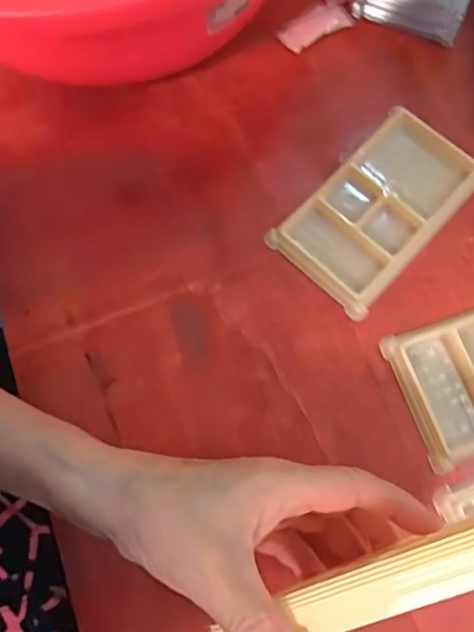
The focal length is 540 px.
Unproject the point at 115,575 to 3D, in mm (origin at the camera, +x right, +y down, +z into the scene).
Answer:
(-65, 141, 317)

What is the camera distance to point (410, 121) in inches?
13.64

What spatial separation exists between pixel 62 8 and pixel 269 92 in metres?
0.157

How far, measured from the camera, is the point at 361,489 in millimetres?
240

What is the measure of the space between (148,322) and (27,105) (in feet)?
0.614

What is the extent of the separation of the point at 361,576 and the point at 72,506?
0.124m

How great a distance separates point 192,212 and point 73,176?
90 millimetres

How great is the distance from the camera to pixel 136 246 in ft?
1.196

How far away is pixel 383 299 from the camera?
1.104 ft

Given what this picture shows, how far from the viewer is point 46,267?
0.368m

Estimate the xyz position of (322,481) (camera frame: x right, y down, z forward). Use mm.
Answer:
(37, 71, 239)

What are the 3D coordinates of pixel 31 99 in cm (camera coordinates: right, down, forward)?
(-14.6, -15.5, 39.4)

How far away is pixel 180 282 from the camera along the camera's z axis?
0.353 metres

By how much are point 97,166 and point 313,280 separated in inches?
6.82

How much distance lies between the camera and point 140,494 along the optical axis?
23.3 centimetres

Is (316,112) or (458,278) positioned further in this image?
(316,112)

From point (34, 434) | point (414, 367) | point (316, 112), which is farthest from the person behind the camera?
point (316, 112)

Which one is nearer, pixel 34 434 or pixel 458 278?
pixel 34 434

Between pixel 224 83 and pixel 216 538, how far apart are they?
298 millimetres

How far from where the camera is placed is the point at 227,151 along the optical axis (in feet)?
1.224

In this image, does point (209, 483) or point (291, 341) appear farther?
point (291, 341)

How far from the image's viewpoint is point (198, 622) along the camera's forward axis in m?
0.302

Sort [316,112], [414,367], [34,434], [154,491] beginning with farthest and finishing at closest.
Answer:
[316,112] > [414,367] > [34,434] > [154,491]
